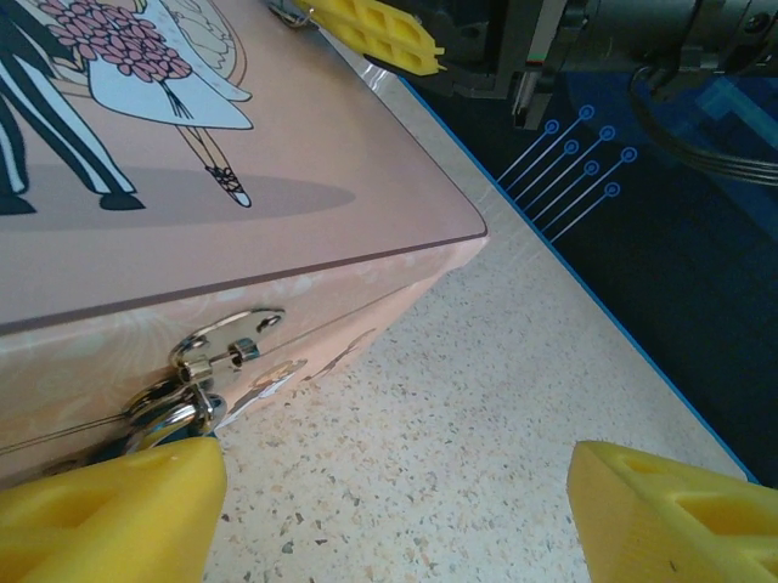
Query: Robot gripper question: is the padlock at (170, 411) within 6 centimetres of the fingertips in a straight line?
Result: yes
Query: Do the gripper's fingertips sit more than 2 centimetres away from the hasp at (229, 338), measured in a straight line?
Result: yes
